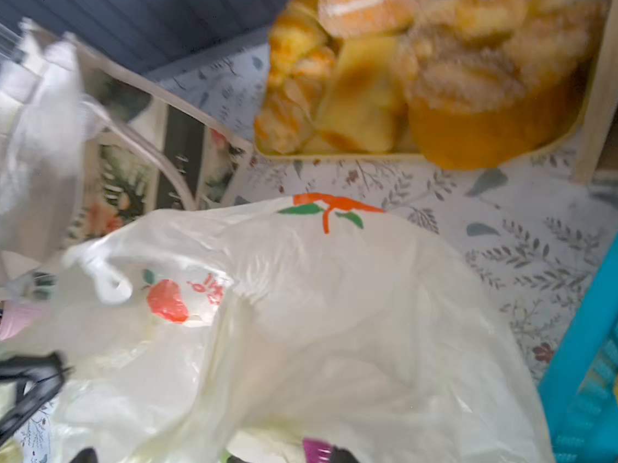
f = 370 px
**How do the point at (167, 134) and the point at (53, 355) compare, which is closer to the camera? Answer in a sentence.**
That would be the point at (53, 355).

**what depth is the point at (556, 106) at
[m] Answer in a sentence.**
Its depth is about 0.318 m.

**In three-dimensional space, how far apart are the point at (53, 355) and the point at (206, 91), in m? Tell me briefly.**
approx 0.481 m

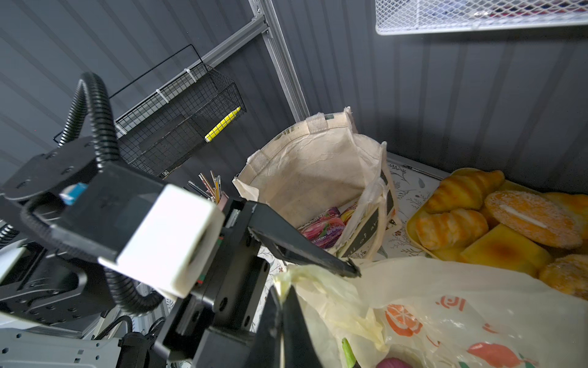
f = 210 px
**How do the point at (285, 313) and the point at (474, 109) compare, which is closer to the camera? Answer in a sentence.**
That would be the point at (285, 313).

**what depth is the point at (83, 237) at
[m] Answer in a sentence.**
Its depth is about 0.065 m.

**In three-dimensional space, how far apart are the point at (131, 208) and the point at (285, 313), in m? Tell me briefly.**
approx 0.064 m

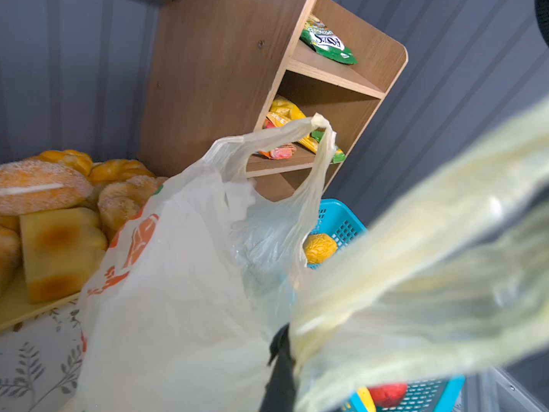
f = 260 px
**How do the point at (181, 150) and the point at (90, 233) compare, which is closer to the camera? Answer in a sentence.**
That would be the point at (90, 233).

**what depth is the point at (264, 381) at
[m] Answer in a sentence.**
Its depth is about 0.115 m.

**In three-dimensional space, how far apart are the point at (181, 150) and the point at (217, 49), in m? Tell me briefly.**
approx 0.166 m

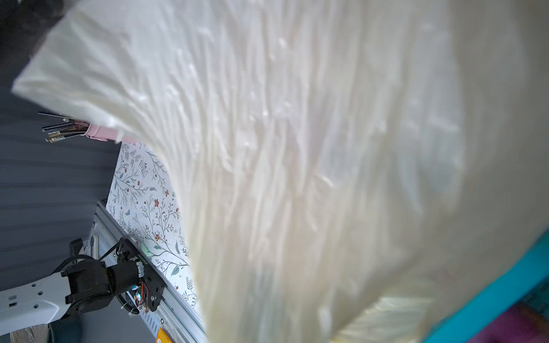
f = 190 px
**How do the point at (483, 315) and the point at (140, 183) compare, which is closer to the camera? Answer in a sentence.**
That would be the point at (483, 315).

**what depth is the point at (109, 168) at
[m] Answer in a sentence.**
Its depth is about 0.642 m.

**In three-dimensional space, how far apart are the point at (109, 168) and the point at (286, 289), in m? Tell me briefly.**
approx 0.706 m

